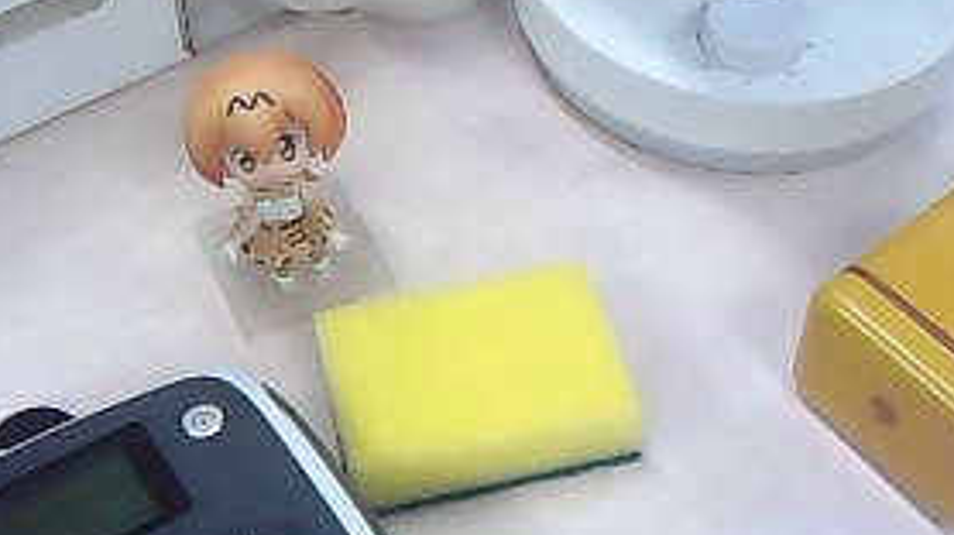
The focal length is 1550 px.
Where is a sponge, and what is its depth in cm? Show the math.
Position in the image: (489, 382)
Opposite edges: (335, 412), (618, 360)
Size in the image = sqrt((618 - 335)**2 + (412 - 360)**2) = 288 px
Actual size ~ 9.9 cm
Distance = focal length * actual size / size in the image = 1550 * 9.9 / 288 = 53.3 cm
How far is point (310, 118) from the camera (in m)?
0.55
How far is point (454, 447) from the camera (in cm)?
51.7
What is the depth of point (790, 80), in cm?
62.0
